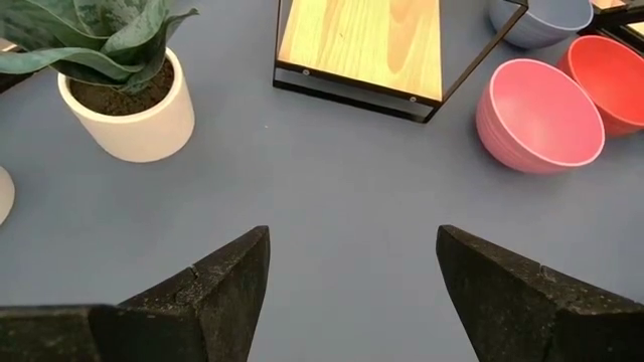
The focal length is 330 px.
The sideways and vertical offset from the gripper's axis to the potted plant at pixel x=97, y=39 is 15cm left and 7cm up.
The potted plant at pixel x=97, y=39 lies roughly 20cm from the fingertips.
